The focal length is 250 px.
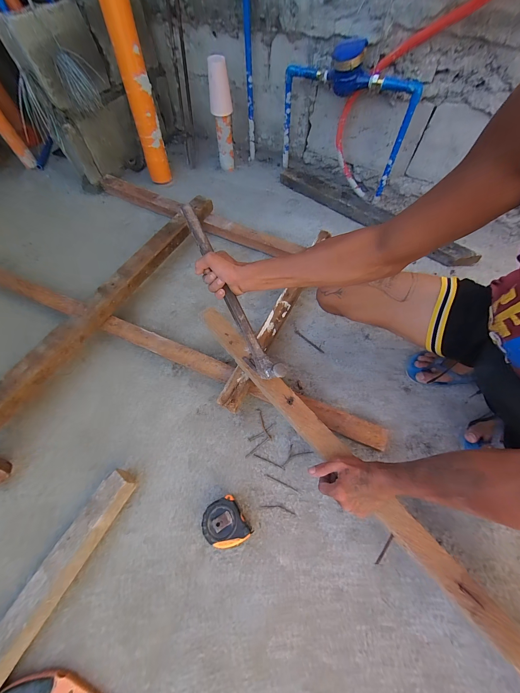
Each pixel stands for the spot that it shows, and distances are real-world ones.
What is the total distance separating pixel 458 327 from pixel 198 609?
740 millimetres

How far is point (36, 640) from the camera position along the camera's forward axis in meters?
0.430

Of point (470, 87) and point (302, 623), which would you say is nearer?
point (302, 623)

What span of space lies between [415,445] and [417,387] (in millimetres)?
142

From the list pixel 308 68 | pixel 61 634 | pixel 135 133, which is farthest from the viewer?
pixel 135 133

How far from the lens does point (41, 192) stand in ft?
3.520

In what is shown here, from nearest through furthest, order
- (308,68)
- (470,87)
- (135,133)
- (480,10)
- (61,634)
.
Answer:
(61,634), (480,10), (470,87), (308,68), (135,133)

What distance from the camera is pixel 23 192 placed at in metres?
1.074

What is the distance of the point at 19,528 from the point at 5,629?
0.511 feet

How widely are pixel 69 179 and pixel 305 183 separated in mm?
1042

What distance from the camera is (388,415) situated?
0.601 m

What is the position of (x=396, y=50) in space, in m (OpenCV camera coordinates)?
(0.376, -0.816, 0.675)

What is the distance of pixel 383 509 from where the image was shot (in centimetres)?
43.1

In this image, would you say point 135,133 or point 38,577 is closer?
point 38,577

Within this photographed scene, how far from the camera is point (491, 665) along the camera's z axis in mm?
413

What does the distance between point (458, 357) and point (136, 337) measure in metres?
0.757

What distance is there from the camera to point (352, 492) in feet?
1.330

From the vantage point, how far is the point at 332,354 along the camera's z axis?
67.4 centimetres

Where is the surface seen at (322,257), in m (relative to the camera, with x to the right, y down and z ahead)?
(0.101, -0.143, 0.395)

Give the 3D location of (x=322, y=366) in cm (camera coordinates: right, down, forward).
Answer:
(16.8, 5.3, 66.1)

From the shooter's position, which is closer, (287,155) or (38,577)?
(38,577)

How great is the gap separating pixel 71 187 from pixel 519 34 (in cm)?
148.1

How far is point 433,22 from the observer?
0.600 metres
